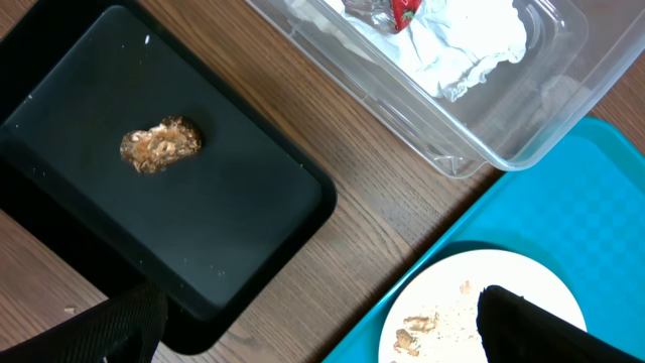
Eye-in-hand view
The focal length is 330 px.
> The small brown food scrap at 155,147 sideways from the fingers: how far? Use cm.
13.6 centimetres left to line up with the small brown food scrap at 155,147.
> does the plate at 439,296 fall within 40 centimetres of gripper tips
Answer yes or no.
yes
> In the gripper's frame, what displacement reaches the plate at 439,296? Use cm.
In the end effector's own frame, reaching the plate at 439,296 takes a move of 10.7 centimetres right, 15.2 centimetres down and 15.0 centimetres forward.
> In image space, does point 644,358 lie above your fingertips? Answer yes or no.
No.
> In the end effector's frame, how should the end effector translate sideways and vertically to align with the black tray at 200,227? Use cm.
To center the black tray at 200,227 on the tool axis, the gripper moves 11.0 centimetres left and 9.3 centimetres down.
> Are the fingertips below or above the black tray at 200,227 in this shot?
In the shot, the fingertips are below the black tray at 200,227.
